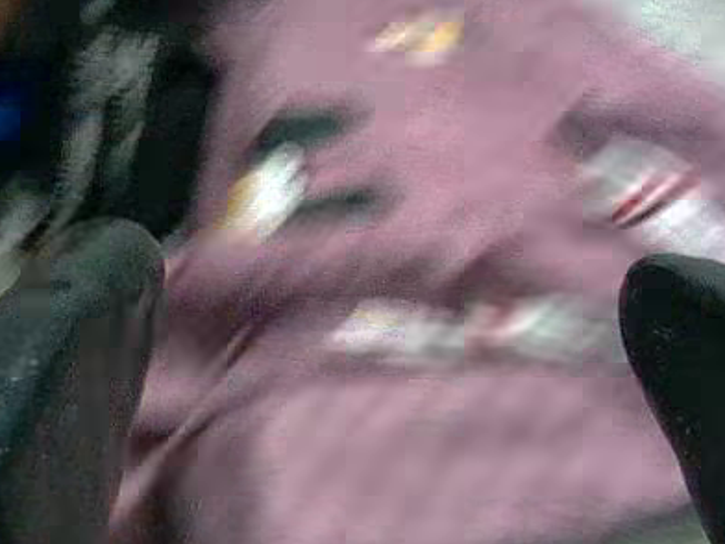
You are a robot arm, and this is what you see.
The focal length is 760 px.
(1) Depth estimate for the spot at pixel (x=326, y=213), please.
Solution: 0.421 m.
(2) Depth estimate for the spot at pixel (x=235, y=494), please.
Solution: 0.267 m.
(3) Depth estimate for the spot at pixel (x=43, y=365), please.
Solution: 0.065 m.
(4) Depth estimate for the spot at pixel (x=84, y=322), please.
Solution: 0.073 m.
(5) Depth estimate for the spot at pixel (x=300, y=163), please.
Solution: 0.480 m.
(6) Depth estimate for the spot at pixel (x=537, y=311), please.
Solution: 0.299 m.
